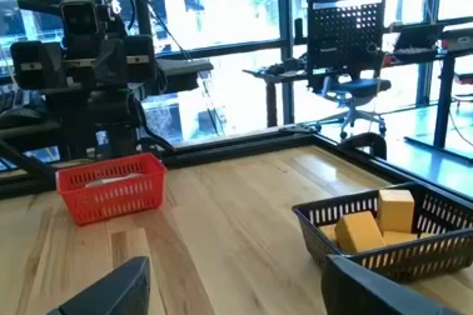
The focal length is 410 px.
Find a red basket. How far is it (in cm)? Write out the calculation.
Location: (124, 196)
Endpoints: (64, 199), (164, 177)
Size in pixels = √((164 - 64)² + (199 - 177)²) = 102 px
Actual size ≈ 14.2 cm
Distance = focal length × actual size / size in pixels = 410 × 14.2 / 102 = 57.1 cm
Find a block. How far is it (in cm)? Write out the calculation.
Location: (361, 239)
Endpoints: (337, 237), (377, 227)
Size in pixels = √((377 - 337)² + (237 - 227)²) = 41 px
Actual size ≈ 3.8 cm
Distance = focal length × actual size / size in pixels = 410 × 3.8 / 41 = 38.0 cm
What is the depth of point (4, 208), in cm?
67.4
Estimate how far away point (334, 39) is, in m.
2.357
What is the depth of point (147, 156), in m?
0.670
